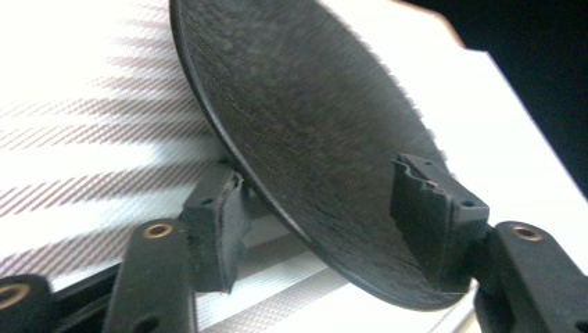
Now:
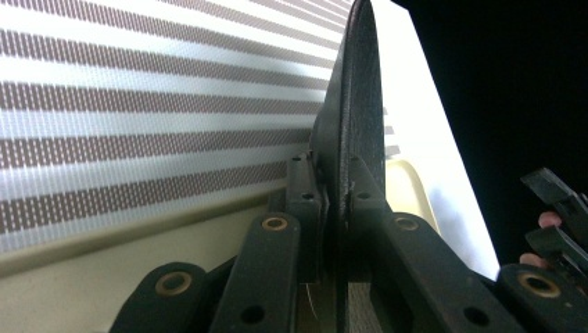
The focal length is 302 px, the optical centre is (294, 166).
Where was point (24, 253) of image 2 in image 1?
out of view
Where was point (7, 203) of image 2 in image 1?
out of view
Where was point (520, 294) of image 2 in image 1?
on the gripper
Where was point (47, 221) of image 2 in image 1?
out of view
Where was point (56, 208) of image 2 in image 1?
out of view
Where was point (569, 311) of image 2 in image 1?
on the gripper
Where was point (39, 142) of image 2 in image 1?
out of view
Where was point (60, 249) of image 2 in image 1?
out of view
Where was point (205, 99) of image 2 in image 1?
hidden
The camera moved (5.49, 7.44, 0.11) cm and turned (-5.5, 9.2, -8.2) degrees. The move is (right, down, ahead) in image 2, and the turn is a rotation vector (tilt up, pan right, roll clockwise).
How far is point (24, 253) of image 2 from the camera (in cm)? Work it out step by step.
Match in image 1: out of view, so can't triangulate
Depth by eye ≈ 9.7 cm
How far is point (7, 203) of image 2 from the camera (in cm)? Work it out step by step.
Match in image 1: out of view, so can't triangulate
Depth by eye ≈ 10.4 cm
